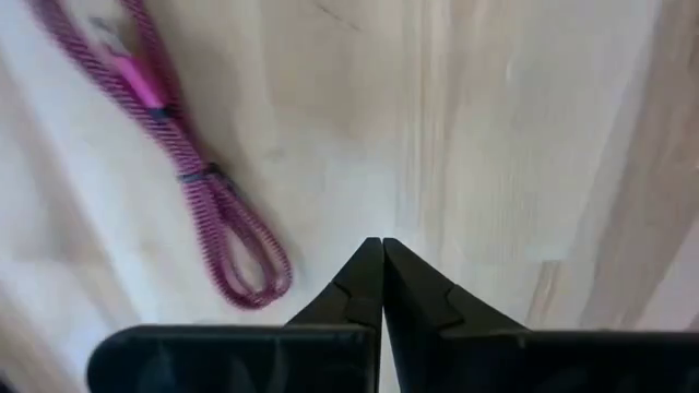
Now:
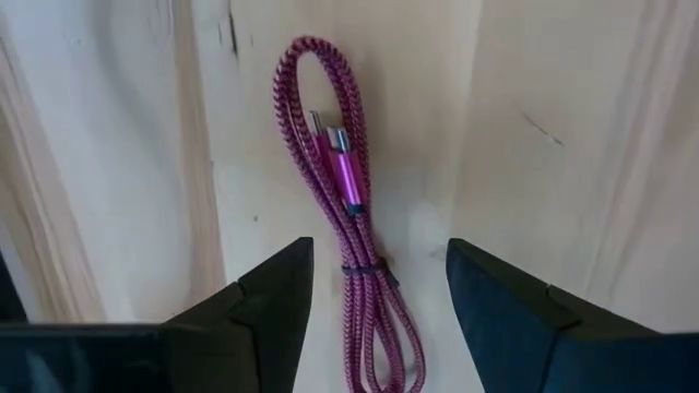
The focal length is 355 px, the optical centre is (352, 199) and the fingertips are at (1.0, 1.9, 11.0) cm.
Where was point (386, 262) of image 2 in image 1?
[220, 168]
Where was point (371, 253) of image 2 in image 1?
[197, 159]
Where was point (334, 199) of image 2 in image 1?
[138, 106]
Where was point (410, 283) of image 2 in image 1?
[255, 188]
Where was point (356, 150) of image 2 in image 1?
[145, 54]
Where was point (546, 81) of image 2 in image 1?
out of view
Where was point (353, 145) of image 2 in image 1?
[140, 49]
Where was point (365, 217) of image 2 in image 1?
[178, 123]
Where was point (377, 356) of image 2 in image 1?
[243, 260]
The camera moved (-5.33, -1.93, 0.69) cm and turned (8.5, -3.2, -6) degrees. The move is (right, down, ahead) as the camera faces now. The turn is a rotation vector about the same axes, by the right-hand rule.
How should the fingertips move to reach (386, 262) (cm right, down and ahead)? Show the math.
In image 1: (220, 168)
Lens distortion: small
Corrected for the turn = (220, 168) rotated by (-8.5, 3.2, 6) degrees = (244, 208)
Disparity in x = 244 - 386 = -142 px
Pixels from centre = 244 - 352 = -108 px
Depth = (focal length * move right - pixels from centre * move ahead) / disparity = (355 * (-5.33) - (-108) * 0.69) / (-142) = (-1892.15 - (-74.52)) / (-142) = -1817.63 / (-142) = 12.8 cm
Right of the camera = (x - centre x) * depth / focal length = (386 - 352) * 12.8 / 355 = 1.2 cm
Down from the camera = (y - centre y) * depth / focal length = (262 - 199) * 12.8 / 355 = 2.3 cm
Offset = (right, down, depth) - fingertips = (1.2, 2.3, 12.8) - (1.0, 1.9, 11.0) = (0.2, 0.4, 1.8) cm
Is that point where the fingertips would close? no
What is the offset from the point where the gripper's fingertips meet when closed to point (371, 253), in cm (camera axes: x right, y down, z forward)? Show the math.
In image 1: (197, 159)
Lens distortion: small
Corrected for the turn = (197, 159) rotated by (-8.5, 3.2, 6) degrees = (223, 198)
Disparity in x = 223 - 371 = -148 px
Pixels from centre = 223 - 352 = -129 px
Depth = (focal length * move right - pixels from centre * move ahead) / disparity = (355 * (-5.33) - (-129) * 0.69) / (-148) = (-1892.15 - (-89.01)) / (-148) = -1803.14 / (-148) = 12.2 cm
Right of the camera = (x - centre x) * depth / focal length = (371 - 352) * 12.2 / 355 = 0.7 cm
Down from the camera = (y - centre y) * depth / focal length = (253 - 199) * 12.2 / 355 = 1.9 cm
Offset = (right, down, depth) - fingertips = (0.7, 1.9, 12.2) - (1.0, 1.9, 11.0) = (-0.3, 0.0, 1.2) cm
Is that point where the fingertips would close? maybe
